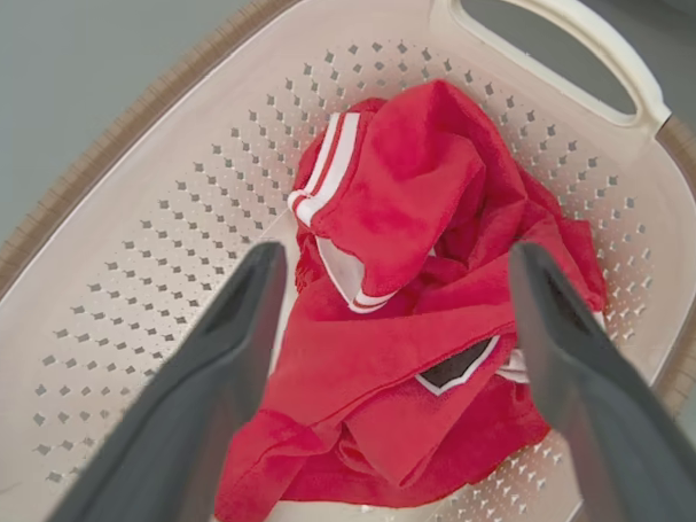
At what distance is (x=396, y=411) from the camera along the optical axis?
0.751 feet

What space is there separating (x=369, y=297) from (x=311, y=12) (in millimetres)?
128

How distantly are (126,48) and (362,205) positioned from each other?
0.251 m

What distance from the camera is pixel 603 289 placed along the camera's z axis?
24.7 cm

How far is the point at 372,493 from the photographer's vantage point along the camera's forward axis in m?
0.290

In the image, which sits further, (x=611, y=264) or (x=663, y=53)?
(x=663, y=53)

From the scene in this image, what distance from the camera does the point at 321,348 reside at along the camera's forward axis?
0.247 meters

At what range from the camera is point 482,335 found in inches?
8.45

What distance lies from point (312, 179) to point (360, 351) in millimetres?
86

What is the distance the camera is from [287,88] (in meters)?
0.276

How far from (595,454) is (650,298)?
163mm

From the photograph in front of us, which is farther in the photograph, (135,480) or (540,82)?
(540,82)

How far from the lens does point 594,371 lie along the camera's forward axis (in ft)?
0.249

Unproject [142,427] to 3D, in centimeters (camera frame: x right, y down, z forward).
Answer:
(-2.6, 2.1, 7.2)

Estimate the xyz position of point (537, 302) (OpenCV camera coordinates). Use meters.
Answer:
(0.031, 0.007, 0.090)

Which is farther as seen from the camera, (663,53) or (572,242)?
(663,53)

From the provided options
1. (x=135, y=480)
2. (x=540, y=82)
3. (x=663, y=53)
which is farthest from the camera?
(x=663, y=53)

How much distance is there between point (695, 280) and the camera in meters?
0.187

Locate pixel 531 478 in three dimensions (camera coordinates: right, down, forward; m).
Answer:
(0.075, 0.089, 0.226)

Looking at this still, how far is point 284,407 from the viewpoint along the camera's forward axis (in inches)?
10.14

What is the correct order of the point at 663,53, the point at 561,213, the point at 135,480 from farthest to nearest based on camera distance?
the point at 663,53, the point at 561,213, the point at 135,480

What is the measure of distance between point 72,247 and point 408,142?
0.149 m

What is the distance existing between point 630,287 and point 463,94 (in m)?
0.113
